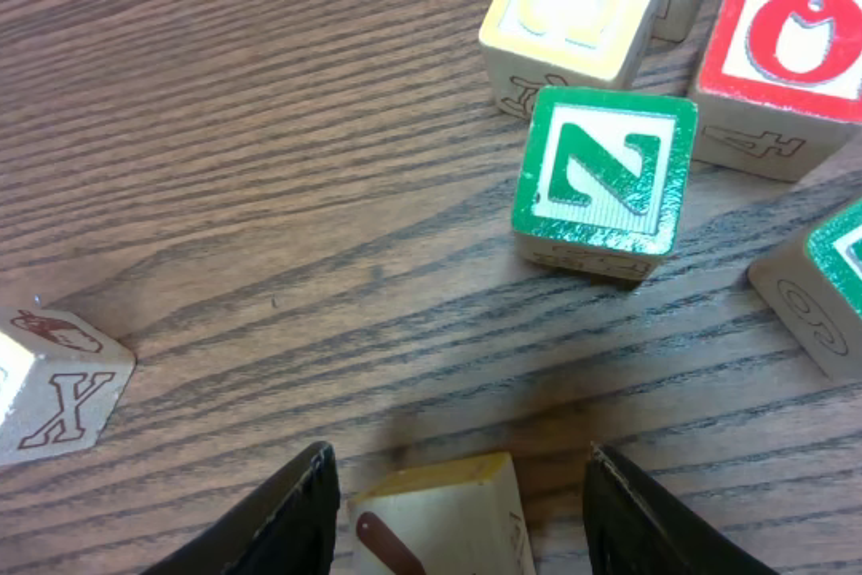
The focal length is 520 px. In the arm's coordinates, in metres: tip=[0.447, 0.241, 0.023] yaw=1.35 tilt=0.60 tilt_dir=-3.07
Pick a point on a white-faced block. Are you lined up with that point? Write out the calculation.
White-faced block: at (42, 372)
Going straight down, the gripper lands at: (456, 475)
Offset right in the image ≈ -0.101 m
Offset up in the image ≈ 0.016 m
Image right, in the arm's axes = (cos(yaw), sin(yaw)) = (cos(1.35), sin(1.35)) = (0.219, 0.976)
Image up, in the arm's axes = (-sin(yaw), cos(yaw)) = (-0.976, 0.219)
Move = offset right × image right + offset up × image up = -0.101 × (0.219, 0.976) + 0.016 × (-0.976, 0.219) = (-0.038, -0.095) m
New position = tip + move = (0.447, 0.241) + (-0.038, -0.095) = (0.409, 0.146) m
Distance to move = √((-0.038)² + (-0.095)²) = 0.102 m
Lined up (within 0.02 m)? 0.102 ≥ 0.02, so no
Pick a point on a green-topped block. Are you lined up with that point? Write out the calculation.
Green-topped block: at (610, 146)
Going straight down, the gripper lands at: (456, 475)
Offset right in the image ≈ 0.028 m
Offset up in the image ≈ 0.061 m
Image right, in the arm's axes = (cos(yaw), sin(yaw)) = (cos(1.35), sin(1.35)) = (0.219, 0.976)
Image up, in the arm's axes = (-sin(yaw), cos(yaw)) = (-0.976, 0.219)
Move = offset right × image right + offset up × image up = 0.028 × (0.219, 0.976) + 0.061 × (-0.976, 0.219) = (-0.053, 0.041) m
New position = tip + move = (0.447, 0.241) + (-0.053, 0.041) = (0.394, 0.282) m
Distance to move = √((-0.053)² + 0.041²) = 0.067 m
Lined up (within 0.02 m)? 0.067 ≥ 0.02, so no
